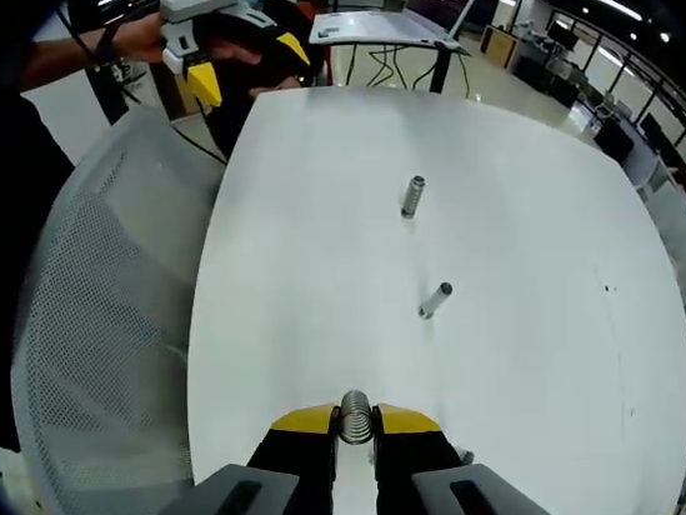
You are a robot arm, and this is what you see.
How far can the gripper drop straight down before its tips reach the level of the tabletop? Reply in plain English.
The fingertips are 9.8cm off the tabletop.
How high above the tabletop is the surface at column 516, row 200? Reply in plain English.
Relative to the tabletop, the height of the surface at column 516, row 200 is 0.0cm.
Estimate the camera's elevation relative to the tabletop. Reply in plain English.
The lens's height over the tabletop is 23.7cm.
